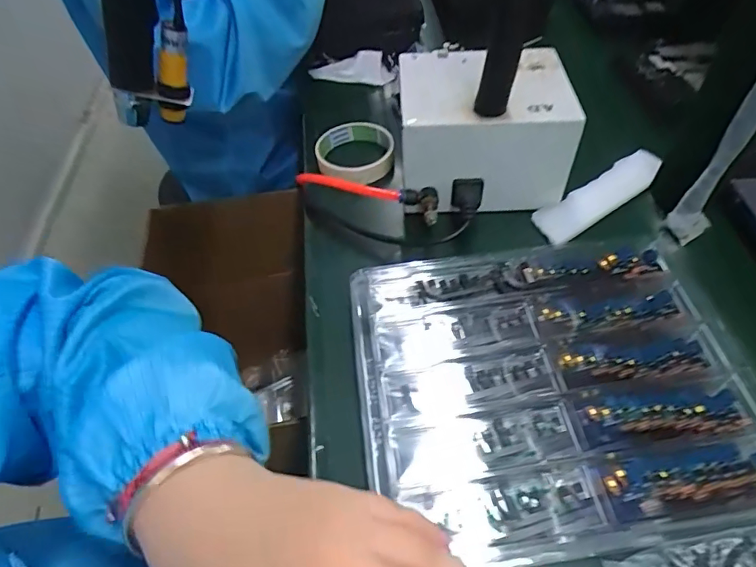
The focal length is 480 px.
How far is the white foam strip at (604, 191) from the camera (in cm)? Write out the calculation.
Edge pixels: (541, 233), (661, 159)
Physical size ≈ 14.0 cm
Apparent size = sqrt((661 - 541)^2 + (233 - 159)^2) = 141 px
Distance from the camera = focal length * physical size / apparent size = 480 * 14.0 / 141 = 47.7 cm
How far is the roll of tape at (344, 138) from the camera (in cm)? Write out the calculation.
Edge pixels: (314, 152), (393, 152)
Physical size ≈ 8.7 cm
Apparent size = 393 - 314 = 79 px
Distance from the camera = focal length * physical size / apparent size = 480 * 8.7 / 79 = 52.9 cm
